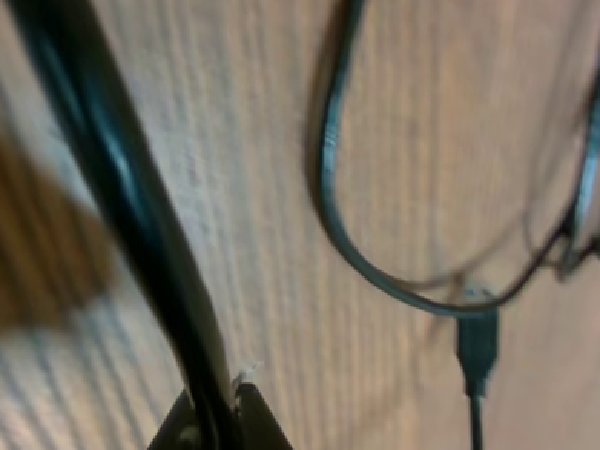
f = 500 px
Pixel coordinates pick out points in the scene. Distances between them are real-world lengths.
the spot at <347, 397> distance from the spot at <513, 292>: 4.7 inches.
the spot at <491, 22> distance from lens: 6.6 inches.
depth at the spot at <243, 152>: 4.7 inches.
